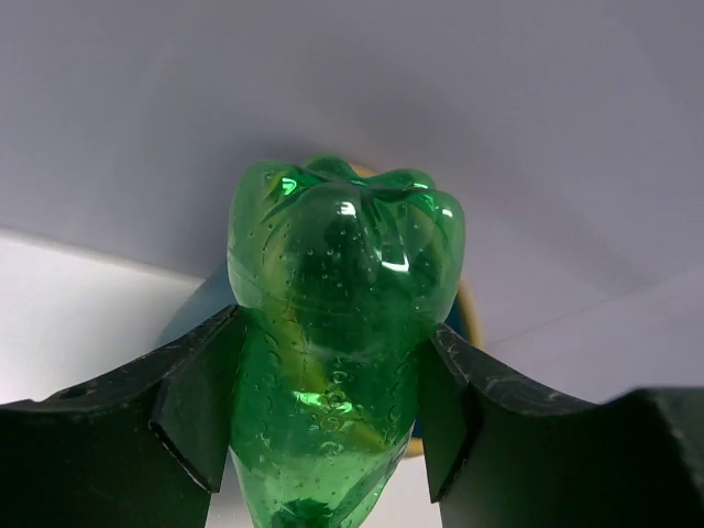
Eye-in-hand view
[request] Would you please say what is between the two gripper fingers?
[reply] A green, see-through plastic bottle is between the two gripper fingers.
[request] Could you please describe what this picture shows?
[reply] Two dark gripper fingers hold a shiny green plastic bottle with droplets or bubbles visible on it, in front of a partly hidden round object with a yellowish rim and a pale background.
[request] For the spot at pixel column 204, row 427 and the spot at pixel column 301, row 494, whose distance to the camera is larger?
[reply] the spot at pixel column 301, row 494
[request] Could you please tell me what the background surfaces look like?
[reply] The background surfaces are plain and pale, in white and greyish-lilac tones.
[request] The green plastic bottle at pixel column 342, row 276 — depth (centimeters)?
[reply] 11.0 centimetres
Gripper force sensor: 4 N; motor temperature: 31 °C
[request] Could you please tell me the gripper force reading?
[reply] The gripper force reading is 4 N.
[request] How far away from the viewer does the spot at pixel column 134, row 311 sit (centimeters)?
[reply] 47.9 centimetres
